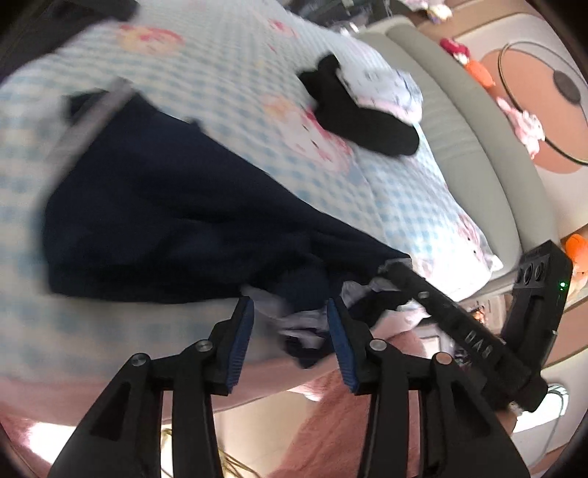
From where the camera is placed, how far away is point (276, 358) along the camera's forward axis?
0.173 metres

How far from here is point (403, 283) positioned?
16.2 centimetres

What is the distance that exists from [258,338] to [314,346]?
0.044 metres

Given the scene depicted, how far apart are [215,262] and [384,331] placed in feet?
0.843

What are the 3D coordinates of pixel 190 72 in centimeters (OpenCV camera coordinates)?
(-12.8, -22.3, 21.1)

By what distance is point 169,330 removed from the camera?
12.7cm

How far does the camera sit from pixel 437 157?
68.3cm

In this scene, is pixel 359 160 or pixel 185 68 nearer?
pixel 185 68

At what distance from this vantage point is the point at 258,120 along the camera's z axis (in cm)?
26.0

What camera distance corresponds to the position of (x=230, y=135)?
0.217 metres

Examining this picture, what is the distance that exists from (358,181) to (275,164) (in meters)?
0.186

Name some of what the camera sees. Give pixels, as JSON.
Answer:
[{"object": "navy garment", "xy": [176, 227]}]

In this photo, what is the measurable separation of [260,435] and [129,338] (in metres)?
0.746

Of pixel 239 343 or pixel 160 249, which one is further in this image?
pixel 160 249

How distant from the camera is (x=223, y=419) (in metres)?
0.516

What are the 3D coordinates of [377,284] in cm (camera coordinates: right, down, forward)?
(7.5, 3.4, 17.9)

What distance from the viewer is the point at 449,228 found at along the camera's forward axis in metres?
0.428
